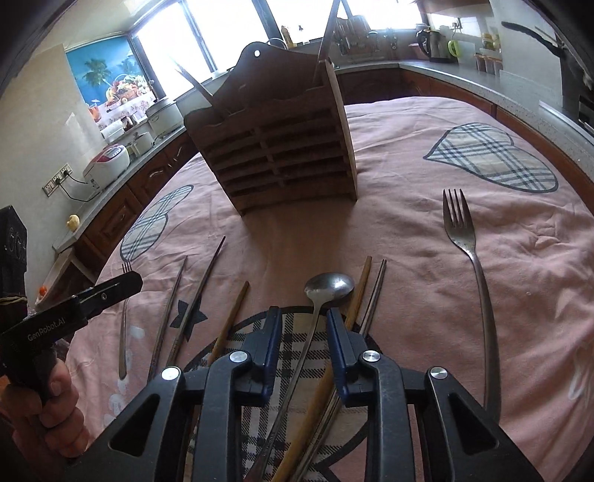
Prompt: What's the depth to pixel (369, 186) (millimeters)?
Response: roughly 228 mm

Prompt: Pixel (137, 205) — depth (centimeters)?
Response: roughly 94.7 cm

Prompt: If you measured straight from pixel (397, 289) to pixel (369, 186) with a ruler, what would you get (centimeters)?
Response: roughly 12.8 cm

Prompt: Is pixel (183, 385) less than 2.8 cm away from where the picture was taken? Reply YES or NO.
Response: NO

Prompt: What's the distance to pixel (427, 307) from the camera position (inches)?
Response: roughly 5.0 in

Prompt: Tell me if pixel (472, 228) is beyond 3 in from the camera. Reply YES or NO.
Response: YES

